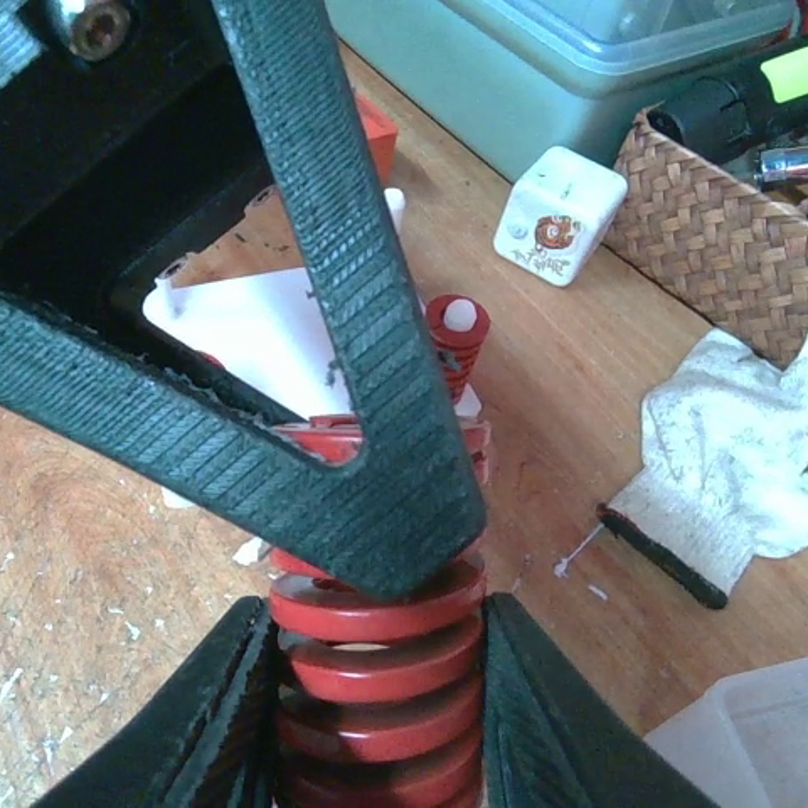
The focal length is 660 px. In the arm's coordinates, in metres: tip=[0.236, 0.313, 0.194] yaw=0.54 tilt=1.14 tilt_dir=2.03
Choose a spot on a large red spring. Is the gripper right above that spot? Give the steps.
Large red spring: at (377, 665)
Spot straight below the gripper: (381, 626)
Offset right in the picture ≈ -0.003 m
Offset up in the picture ≈ -0.011 m
Picture right, in the arm's axes = (cos(yaw), sin(yaw)) = (cos(0.54), sin(0.54)) = (0.858, 0.514)
Picture up, in the arm's axes = (-sin(yaw), cos(yaw)) = (-0.514, 0.858)
Move = offset right × picture right + offset up × picture up = -0.003 × (0.858, 0.514) + (-0.011) × (-0.514, 0.858) = (0.003, -0.011) m
Goal = tip + move = (0.236, 0.313) + (0.003, -0.011) = (0.239, 0.302) m
Distance to move = √(0.003² + (-0.011)²) = 0.011 m
Lined up (within 0.02 m)? 0.011 < 0.02, so yes
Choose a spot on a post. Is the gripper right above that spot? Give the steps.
Post: at (457, 335)
Spot straight below the gripper: (381, 626)
Offset right in the picture ≈ 0.052 m
Offset up in the picture ≈ 0.168 m
Picture right, in the arm's axes = (cos(yaw), sin(yaw)) = (cos(0.54), sin(0.54)) = (0.858, 0.514)
Picture up, in the arm's axes = (-sin(yaw), cos(yaw)) = (-0.514, 0.858)
Move = offset right × picture right + offset up × picture up = 0.052 × (0.858, 0.514) + 0.168 × (-0.514, 0.858) = (-0.042, 0.171) m
Goal = tip + move = (0.236, 0.313) + (-0.042, 0.171) = (0.194, 0.484) m
Distance to move = √((-0.042)² + 0.171²) = 0.176 m
Lined up (within 0.02 m)? 0.176 ≥ 0.02, so no
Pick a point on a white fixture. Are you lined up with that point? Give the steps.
White fixture: at (263, 335)
Spot straight below the gripper: (381, 626)
Offset right in the picture ≈ -0.037 m
Offset up in the picture ≈ 0.203 m
Picture right, in the arm's axes = (cos(yaw), sin(yaw)) = (cos(0.54), sin(0.54)) = (0.858, 0.514)
Picture up, in the arm's axes = (-sin(yaw), cos(yaw)) = (-0.514, 0.858)
Move = offset right × picture right + offset up × picture up = -0.037 × (0.858, 0.514) + 0.203 × (-0.514, 0.858) = (-0.136, 0.155) m
Goal = tip + move = (0.236, 0.313) + (-0.136, 0.155) = (0.100, 0.468) m
Distance to move = √((-0.136)² + 0.155²) = 0.206 m
Lined up (within 0.02 m)? 0.206 ≥ 0.02, so no
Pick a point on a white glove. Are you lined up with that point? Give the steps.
White glove: at (760, 446)
Spot straight below the gripper: (381, 626)
Offset right in the picture ≈ 0.225 m
Offset up in the picture ≈ 0.158 m
Picture right, in the arm's axes = (cos(yaw), sin(yaw)) = (cos(0.54), sin(0.54)) = (0.858, 0.514)
Picture up, in the arm's axes = (-sin(yaw), cos(yaw)) = (-0.514, 0.858)
Move = offset right × picture right + offset up × picture up = 0.225 × (0.858, 0.514) + 0.158 × (-0.514, 0.858) = (0.112, 0.251) m
Goal = tip + move = (0.236, 0.313) + (0.112, 0.251) = (0.348, 0.564) m
Distance to move = √(0.112² + 0.251²) = 0.275 m
Lined up (within 0.02 m)? 0.275 ≥ 0.02, so no
